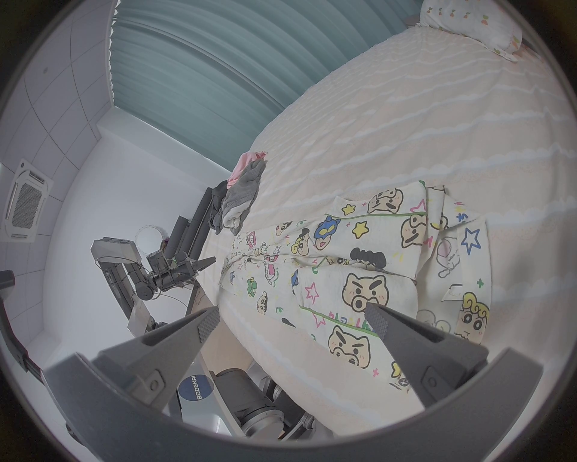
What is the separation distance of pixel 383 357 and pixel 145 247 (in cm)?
298.4

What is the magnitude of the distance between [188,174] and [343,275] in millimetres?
2867

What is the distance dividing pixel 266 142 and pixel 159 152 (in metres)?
2.25

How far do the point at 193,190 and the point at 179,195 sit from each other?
10.07 inches

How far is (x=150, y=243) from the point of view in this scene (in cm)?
198.3

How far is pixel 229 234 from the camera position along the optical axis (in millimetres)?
695

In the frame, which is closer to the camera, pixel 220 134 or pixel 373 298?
pixel 373 298

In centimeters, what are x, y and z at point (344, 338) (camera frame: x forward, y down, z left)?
(13.4, 10.9, -5.7)

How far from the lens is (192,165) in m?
2.23

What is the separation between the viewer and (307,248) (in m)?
0.24

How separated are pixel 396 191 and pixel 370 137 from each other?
0.18m

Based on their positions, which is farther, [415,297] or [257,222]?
[257,222]

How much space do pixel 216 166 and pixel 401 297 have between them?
300.4 cm

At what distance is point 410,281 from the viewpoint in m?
0.12

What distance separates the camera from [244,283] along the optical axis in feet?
1.19

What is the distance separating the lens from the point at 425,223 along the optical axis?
0.12 metres

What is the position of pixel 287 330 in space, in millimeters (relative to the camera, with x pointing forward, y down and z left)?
(236, 166, 2)

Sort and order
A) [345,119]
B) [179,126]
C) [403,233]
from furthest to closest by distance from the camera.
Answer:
[179,126]
[345,119]
[403,233]

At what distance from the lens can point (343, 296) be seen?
0.502 feet

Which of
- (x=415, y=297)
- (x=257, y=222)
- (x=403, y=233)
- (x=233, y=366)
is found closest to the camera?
(x=415, y=297)

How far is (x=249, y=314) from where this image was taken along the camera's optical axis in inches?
13.05

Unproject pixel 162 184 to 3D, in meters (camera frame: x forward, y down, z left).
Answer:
(2.055, -0.768, 2.071)

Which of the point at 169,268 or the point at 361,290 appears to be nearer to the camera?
the point at 361,290
